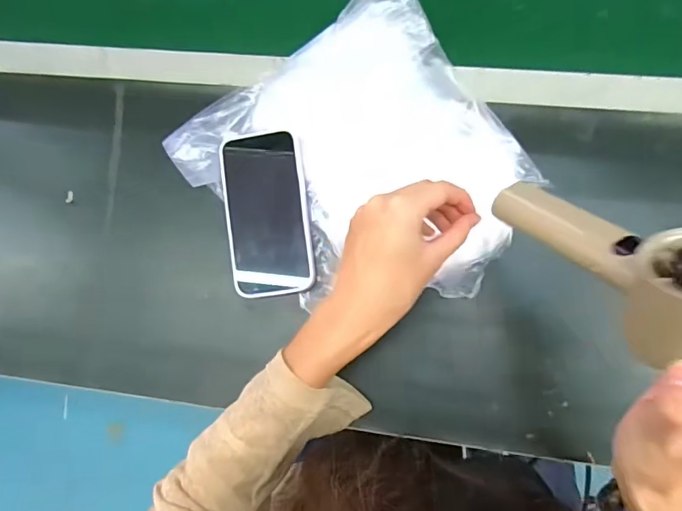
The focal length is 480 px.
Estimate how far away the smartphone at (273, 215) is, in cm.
44.1
